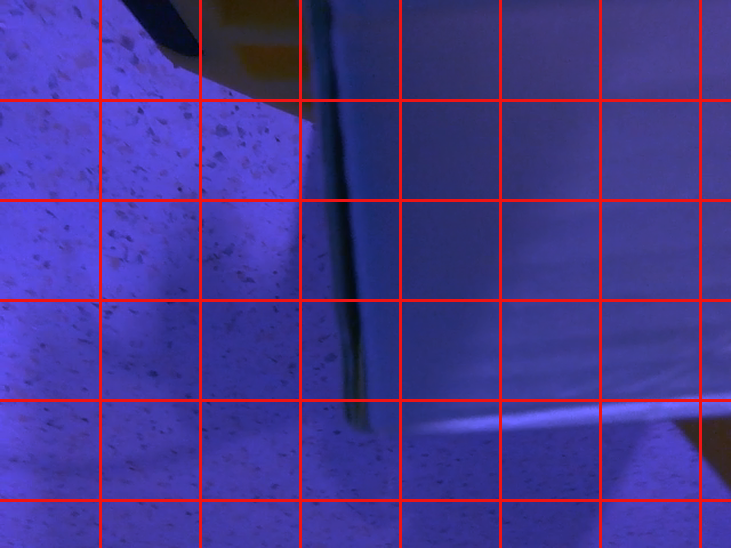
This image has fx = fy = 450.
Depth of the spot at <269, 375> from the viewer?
16.3 cm.
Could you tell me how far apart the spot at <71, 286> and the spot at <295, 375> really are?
7.8 cm.
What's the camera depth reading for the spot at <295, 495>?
19.8 cm.
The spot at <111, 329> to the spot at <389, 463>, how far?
12.5 cm.
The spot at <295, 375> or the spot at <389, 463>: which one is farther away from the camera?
The spot at <389, 463>.
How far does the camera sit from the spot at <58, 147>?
11.7 cm.
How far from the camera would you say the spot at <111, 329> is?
14.6 cm.
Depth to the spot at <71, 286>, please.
13.7 cm.
